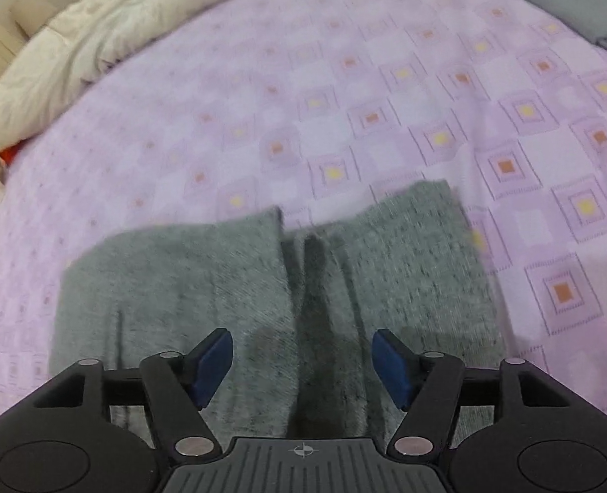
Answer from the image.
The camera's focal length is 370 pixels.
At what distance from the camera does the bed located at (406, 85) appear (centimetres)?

That's 25.1cm.

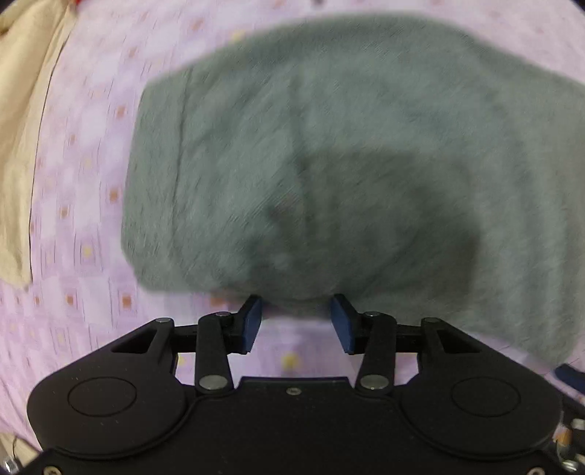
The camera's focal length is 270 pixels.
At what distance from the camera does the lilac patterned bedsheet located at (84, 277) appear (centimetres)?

That's 17.3cm.

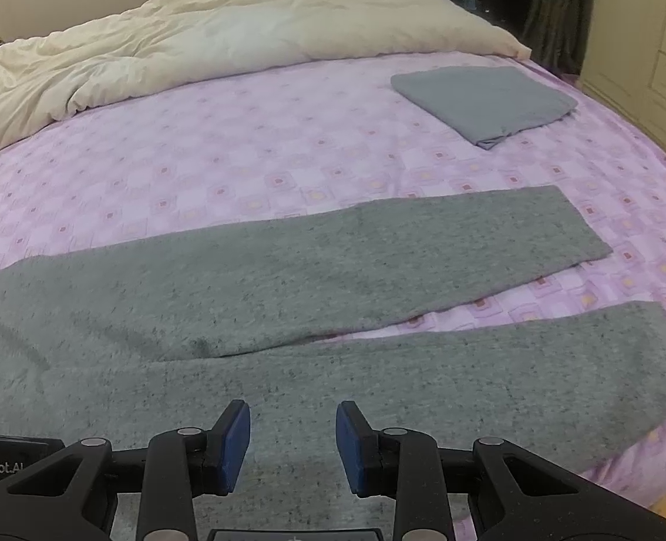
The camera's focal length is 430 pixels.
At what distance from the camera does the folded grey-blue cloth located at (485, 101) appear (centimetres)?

That's 65.3cm.

